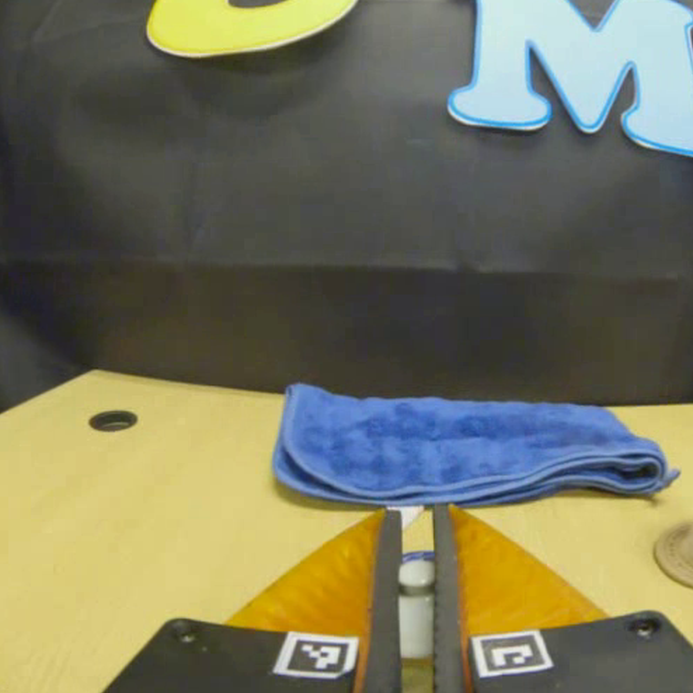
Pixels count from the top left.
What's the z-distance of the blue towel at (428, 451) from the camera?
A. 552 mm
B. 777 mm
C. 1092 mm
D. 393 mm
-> D
